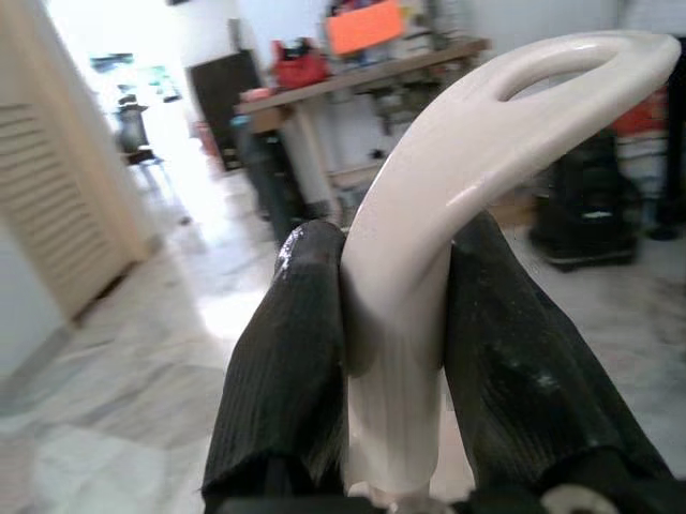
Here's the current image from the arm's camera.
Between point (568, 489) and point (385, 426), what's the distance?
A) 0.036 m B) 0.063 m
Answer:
A
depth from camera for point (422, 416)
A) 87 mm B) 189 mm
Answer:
A
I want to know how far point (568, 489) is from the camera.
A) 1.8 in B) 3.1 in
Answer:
B
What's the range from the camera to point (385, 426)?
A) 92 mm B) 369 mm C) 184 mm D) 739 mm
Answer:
A
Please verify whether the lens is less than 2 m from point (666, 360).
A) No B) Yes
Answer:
B
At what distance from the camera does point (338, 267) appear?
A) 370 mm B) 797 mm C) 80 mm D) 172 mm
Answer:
C
